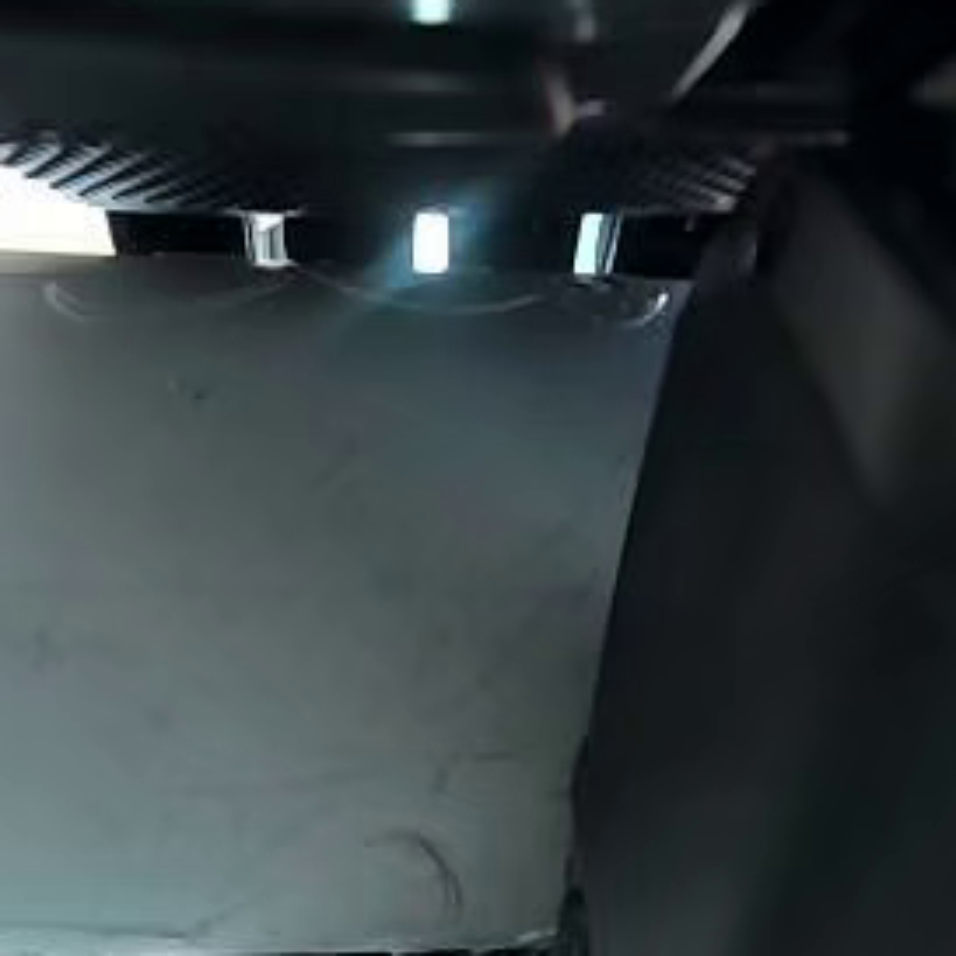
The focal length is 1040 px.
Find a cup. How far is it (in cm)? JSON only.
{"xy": [229, 600], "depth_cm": 7.3}
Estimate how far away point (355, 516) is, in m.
0.073
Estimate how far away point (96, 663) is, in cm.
7.3
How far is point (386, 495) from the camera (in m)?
0.074
